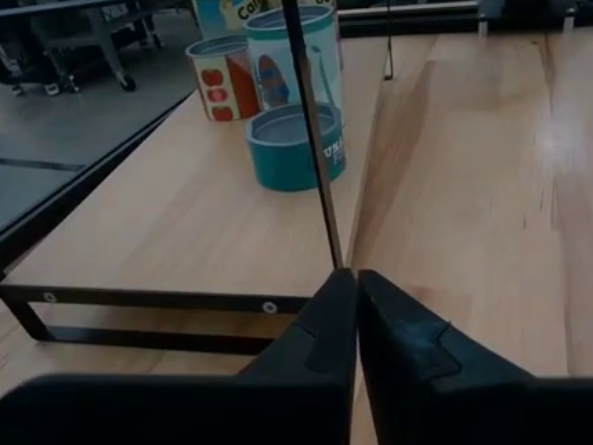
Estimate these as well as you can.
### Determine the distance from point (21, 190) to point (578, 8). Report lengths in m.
2.38

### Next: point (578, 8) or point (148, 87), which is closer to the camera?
point (578, 8)

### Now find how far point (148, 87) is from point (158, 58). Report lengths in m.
0.70

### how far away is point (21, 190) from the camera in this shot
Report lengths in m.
2.23

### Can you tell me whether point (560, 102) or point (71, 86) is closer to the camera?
point (560, 102)

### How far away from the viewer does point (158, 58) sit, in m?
3.72

